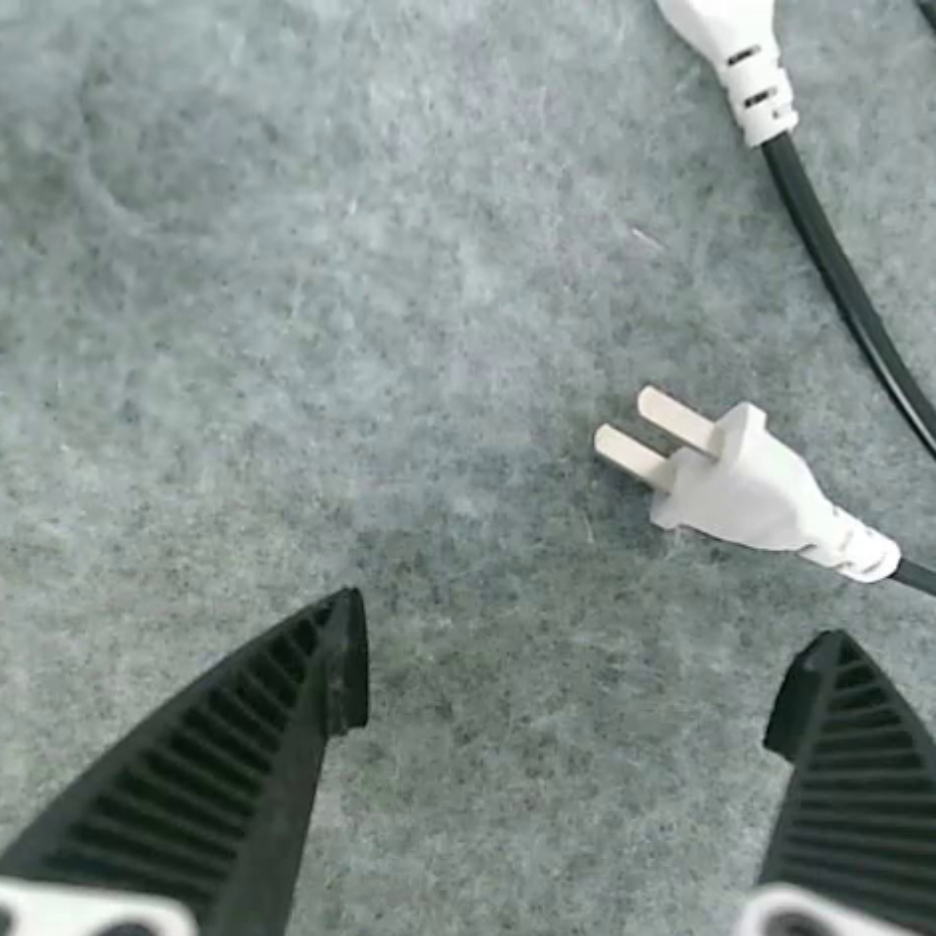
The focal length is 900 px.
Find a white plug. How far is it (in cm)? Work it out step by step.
Location: (746, 485)
Endpoints: (735, 542), (766, 425)
Apparent size = √((766 - 735)² + (542 - 425)²) = 121 px
Real size ≈ 2.0 cm
Depth = focal length × real size / apparent size = 900 × 2.0 / 121 = 14.9 cm
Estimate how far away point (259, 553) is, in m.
0.142
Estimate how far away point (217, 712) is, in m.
0.101
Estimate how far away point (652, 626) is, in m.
0.156
